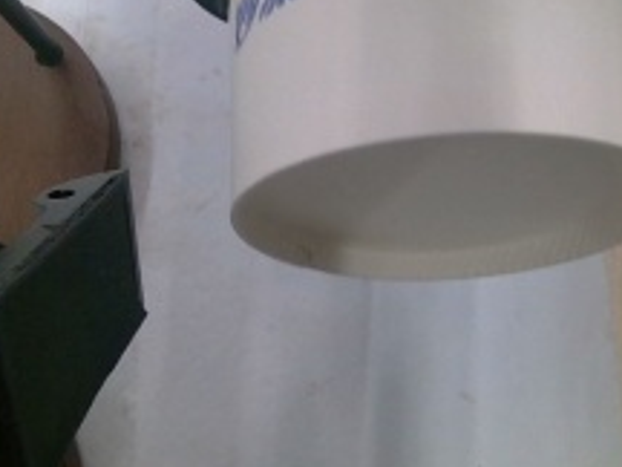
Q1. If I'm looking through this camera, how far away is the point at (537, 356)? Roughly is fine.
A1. 18 centimetres

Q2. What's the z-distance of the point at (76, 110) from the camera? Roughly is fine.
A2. 19 centimetres

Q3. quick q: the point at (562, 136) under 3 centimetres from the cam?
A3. No

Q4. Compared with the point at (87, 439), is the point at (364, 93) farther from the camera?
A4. No

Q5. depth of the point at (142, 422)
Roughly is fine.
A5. 18 centimetres

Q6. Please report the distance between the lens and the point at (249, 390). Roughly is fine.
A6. 18 centimetres

